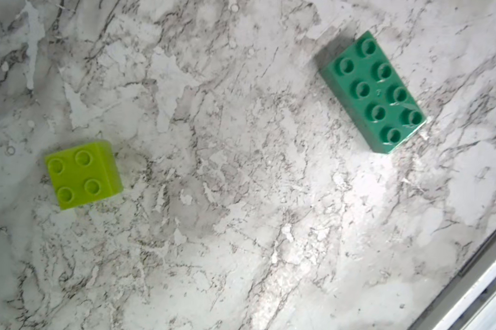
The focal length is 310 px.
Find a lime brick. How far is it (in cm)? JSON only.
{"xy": [84, 176], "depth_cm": 17.6}
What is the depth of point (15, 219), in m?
0.20
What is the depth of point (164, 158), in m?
0.20
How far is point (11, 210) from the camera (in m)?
0.20
